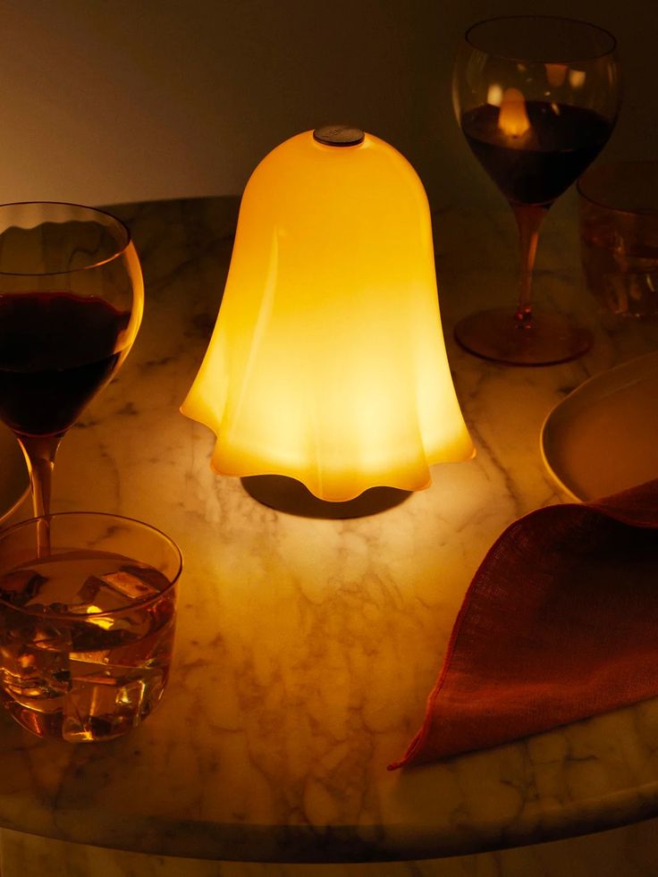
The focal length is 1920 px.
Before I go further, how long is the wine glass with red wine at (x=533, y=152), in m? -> 0.223
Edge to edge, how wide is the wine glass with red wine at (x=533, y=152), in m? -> 0.081
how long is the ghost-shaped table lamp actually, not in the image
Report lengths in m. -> 0.208
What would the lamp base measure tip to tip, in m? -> 0.092
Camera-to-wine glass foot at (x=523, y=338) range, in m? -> 1.275
